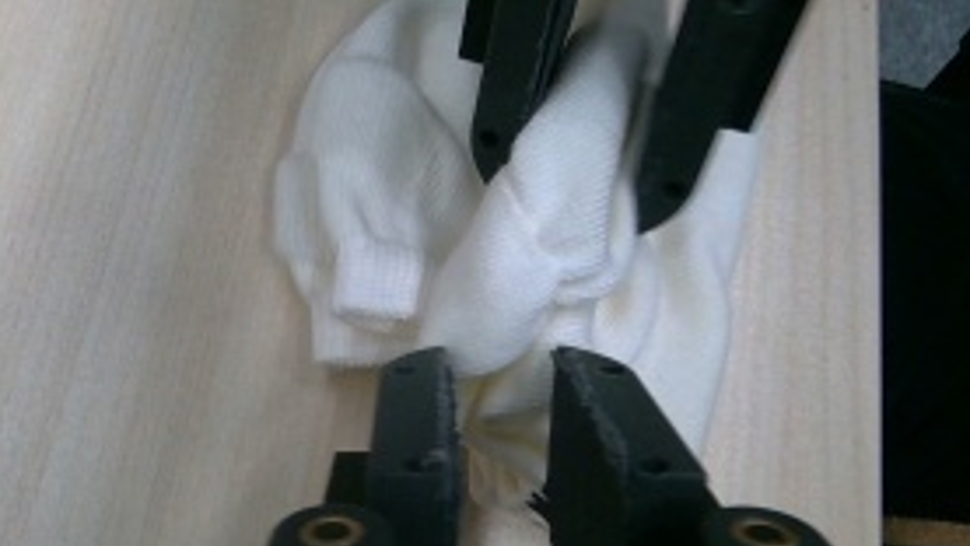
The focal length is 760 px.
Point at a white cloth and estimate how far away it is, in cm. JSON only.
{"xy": [499, 271], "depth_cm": 9.0}
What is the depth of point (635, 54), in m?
0.107
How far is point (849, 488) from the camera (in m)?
0.142
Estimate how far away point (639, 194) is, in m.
0.111
